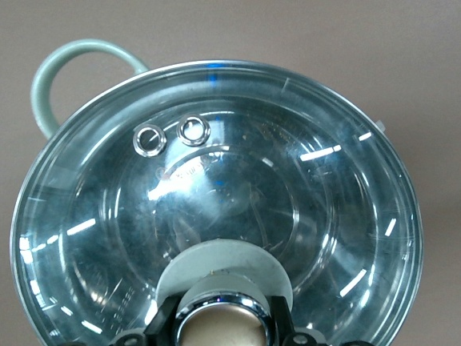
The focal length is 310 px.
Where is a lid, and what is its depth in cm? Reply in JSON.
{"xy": [192, 154], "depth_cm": 19.2}
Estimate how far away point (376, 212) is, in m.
0.20
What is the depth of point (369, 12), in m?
0.29
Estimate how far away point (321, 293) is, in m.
0.21
